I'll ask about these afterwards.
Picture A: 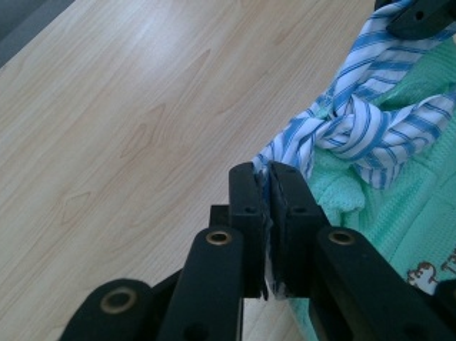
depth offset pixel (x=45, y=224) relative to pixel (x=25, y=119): -4 centimeters
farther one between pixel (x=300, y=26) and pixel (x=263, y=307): pixel (x=300, y=26)
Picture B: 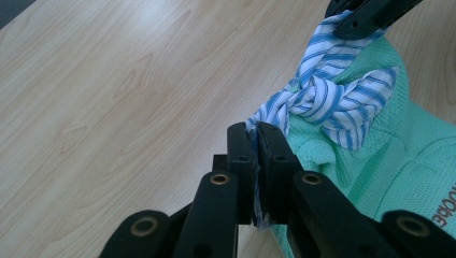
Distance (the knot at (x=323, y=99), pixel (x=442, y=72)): 20 centimeters
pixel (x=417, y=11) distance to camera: 24 centimeters
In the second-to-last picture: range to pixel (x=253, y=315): 20 centimeters
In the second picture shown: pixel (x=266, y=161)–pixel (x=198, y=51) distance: 19 centimeters
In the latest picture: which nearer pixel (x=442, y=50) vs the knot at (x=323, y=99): the knot at (x=323, y=99)
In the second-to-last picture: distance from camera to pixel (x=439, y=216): 20 centimeters
